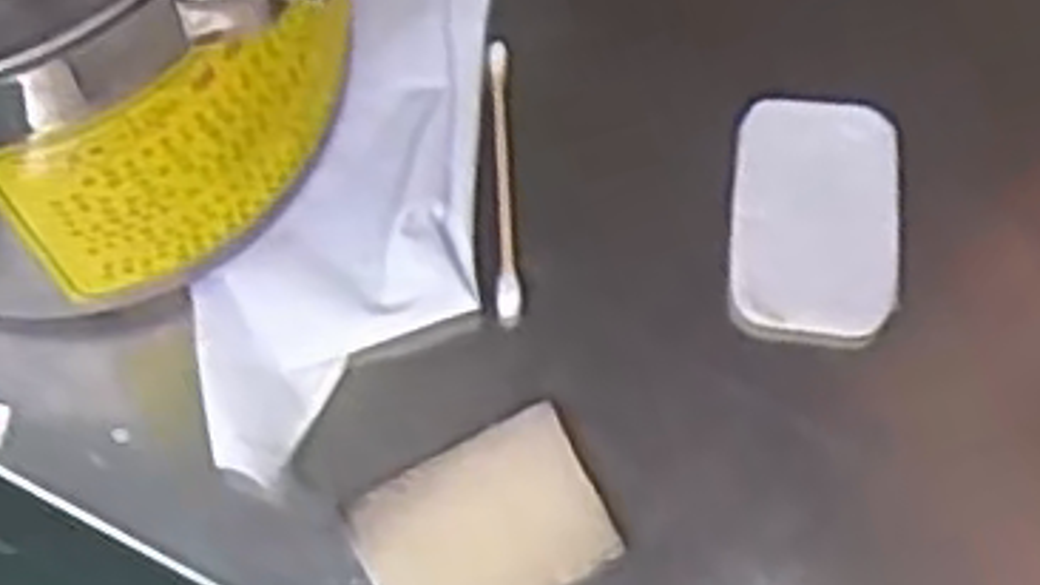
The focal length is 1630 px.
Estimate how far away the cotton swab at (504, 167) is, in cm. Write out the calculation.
Endpoints: (502, 42), (509, 328)
Real size ≈ 7.0 cm
Size in pixels = √((509 - 502)² + (328 - 42)²) = 286 px
Depth = focal length · real size / size in pixels = 1630 · 7.0 / 286 = 39.9 cm
